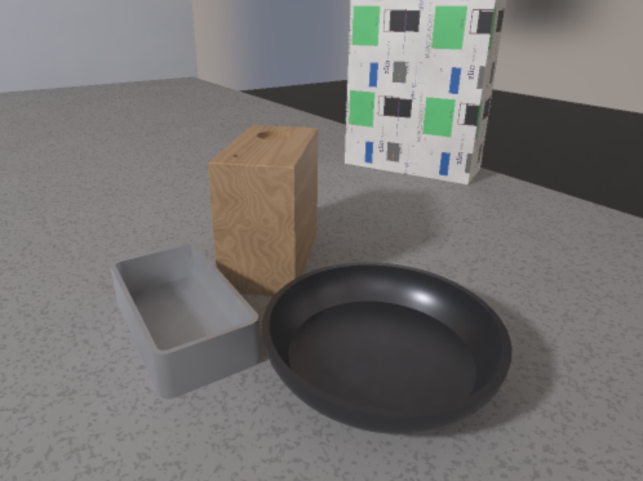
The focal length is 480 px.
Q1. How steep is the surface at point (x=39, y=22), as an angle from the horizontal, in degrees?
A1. 90°

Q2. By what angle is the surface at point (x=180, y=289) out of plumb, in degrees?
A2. 90°

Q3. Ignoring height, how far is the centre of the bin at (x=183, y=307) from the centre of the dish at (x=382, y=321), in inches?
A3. 4.0 inches

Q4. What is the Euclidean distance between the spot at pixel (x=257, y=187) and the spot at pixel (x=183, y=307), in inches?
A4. 3.0 inches

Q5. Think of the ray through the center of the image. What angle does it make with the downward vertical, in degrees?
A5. 63°

